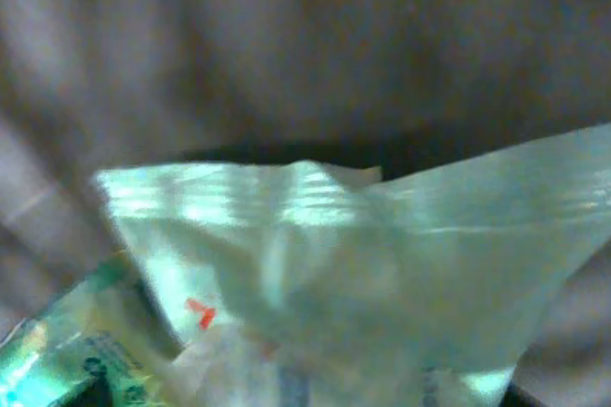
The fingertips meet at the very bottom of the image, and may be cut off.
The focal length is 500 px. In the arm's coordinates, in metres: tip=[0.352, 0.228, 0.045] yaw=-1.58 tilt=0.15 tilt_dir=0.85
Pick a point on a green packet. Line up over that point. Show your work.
Green packet: pixel (67, 347)
Spot straight below the gripper: (291, 403)
Gap right in the image ≈ -0.038 m
Gap up in the image ≈ 0.014 m
Image right, in the arm's axes = (cos(yaw), sin(yaw)) = (cos(-1.58), sin(-1.58)) = (-0.009, -1.000)
Image up, in the arm's axes = (-sin(yaw), cos(yaw)) = (1.000, -0.009)
Move = gap right * image right + gap up * image up = -0.038 * (-0.009, -1.000) + 0.014 * (1.000, -0.009) = (0.014, 0.038) m
New position = tip + move = (0.352, 0.228) + (0.014, 0.038) = (0.366, 0.266) m
Distance to move = sqrt(0.014^2 + 0.038^2) = 0.040 m
Lined up to begin with (within 0.02 m)? 0.040 >= 0.02, so no
